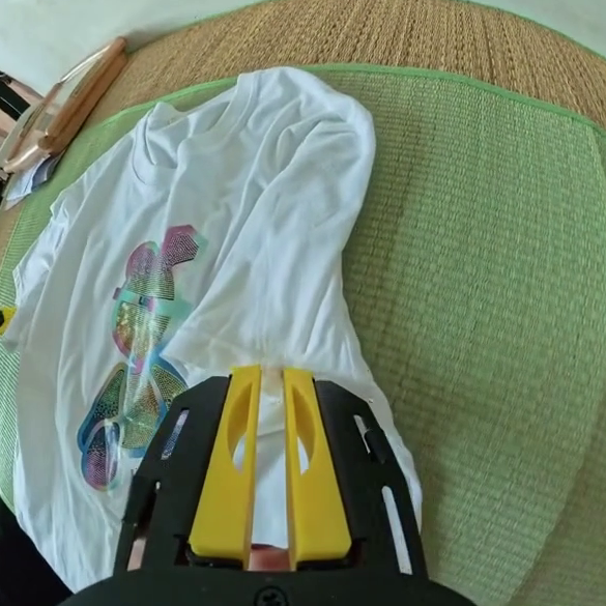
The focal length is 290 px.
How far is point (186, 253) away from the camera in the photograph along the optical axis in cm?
24.0

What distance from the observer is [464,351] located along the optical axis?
0.535 ft

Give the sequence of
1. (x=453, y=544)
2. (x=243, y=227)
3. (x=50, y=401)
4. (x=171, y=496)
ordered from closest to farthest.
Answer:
(x=171, y=496) → (x=453, y=544) → (x=243, y=227) → (x=50, y=401)

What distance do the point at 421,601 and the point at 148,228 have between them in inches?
12.82

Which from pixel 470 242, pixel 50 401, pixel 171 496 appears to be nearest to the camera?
pixel 171 496

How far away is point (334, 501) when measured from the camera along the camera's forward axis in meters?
0.060

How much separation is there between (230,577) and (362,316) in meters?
0.166

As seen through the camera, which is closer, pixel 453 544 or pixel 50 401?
pixel 453 544

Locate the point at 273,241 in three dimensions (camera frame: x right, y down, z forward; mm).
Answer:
(-20, -44, 210)

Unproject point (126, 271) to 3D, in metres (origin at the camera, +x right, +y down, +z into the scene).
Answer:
(-0.175, -0.040, 0.264)

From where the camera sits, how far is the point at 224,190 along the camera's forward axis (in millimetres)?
250

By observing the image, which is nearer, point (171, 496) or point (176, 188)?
point (171, 496)

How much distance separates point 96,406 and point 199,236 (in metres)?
0.194

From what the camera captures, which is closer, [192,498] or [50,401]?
[192,498]

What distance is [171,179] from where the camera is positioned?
27.4 cm

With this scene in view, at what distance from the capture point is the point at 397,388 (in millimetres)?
169

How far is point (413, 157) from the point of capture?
0.687 feet

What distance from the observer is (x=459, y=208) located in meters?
0.189

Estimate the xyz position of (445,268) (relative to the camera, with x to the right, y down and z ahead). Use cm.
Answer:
(9.2, -2.6, 18.1)

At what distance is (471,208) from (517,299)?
0.069 metres

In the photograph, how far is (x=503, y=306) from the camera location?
163mm

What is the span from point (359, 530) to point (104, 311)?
30.9 cm

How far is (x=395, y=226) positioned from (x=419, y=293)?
0.050 m
